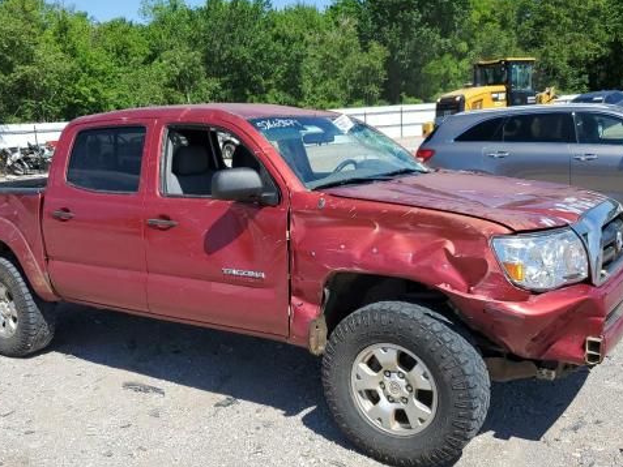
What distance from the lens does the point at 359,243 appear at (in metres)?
3.65

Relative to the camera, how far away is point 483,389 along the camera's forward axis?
342cm

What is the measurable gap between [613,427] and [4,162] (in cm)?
2318

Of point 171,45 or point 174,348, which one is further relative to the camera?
point 171,45

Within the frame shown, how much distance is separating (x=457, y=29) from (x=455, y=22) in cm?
74

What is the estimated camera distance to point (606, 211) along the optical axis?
4024 mm

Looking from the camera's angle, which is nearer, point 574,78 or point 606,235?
point 606,235

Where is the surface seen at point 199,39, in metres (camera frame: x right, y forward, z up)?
(-6.95, 44.84, 11.97)

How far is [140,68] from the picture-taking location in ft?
141

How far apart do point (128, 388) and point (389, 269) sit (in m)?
2.33

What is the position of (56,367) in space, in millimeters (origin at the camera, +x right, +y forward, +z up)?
(-1940, 5406, -1019)

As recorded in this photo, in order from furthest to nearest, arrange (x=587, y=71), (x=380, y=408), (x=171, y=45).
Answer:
(x=587, y=71) > (x=171, y=45) > (x=380, y=408)

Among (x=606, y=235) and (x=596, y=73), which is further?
(x=596, y=73)

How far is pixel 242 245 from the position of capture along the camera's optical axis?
4102mm

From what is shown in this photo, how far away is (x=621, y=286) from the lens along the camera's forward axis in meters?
3.74

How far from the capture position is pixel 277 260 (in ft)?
13.0

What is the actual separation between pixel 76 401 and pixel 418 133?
35.5 metres

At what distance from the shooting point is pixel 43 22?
4686 cm

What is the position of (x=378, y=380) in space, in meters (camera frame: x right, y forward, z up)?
(0.34, 3.67, -0.75)

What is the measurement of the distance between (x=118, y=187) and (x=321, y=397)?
1929 millimetres

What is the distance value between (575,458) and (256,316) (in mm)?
1851

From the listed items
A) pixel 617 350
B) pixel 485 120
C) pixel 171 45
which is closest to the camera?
pixel 617 350

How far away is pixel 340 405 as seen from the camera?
377 centimetres
